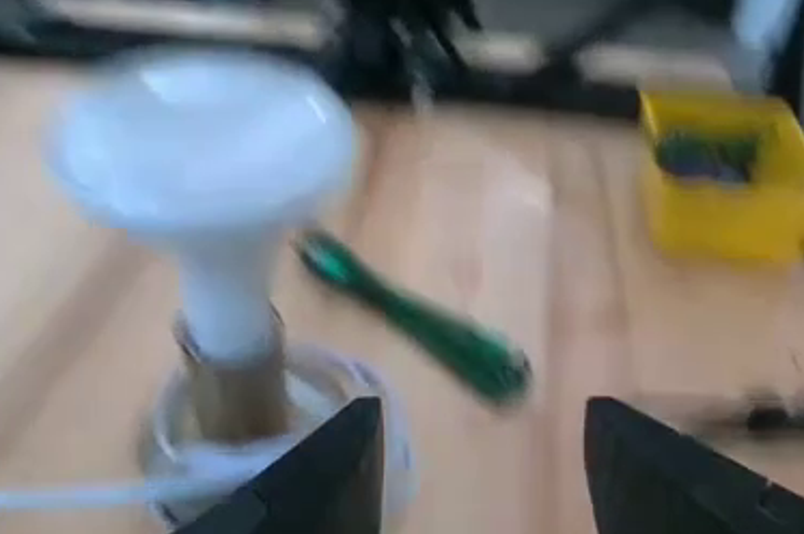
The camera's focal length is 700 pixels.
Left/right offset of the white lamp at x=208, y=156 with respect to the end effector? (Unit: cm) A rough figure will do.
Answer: 7 cm to the left
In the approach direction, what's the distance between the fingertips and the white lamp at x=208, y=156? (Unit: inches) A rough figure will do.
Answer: 4 in
